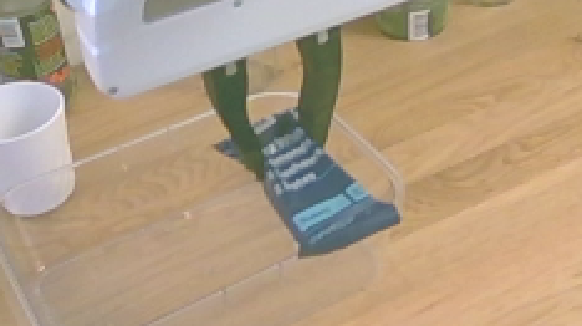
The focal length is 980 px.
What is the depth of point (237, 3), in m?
0.49
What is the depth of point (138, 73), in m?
0.49
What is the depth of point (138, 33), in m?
0.48
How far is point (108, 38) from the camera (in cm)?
47.0
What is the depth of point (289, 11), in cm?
50.9
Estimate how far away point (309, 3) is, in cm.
51.2
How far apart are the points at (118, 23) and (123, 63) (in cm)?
2.3
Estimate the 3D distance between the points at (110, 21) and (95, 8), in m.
0.009
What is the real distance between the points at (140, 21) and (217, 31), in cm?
4.2
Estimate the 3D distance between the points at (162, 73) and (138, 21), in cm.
3.5
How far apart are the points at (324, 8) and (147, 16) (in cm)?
9.7
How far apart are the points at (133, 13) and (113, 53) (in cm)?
2.3
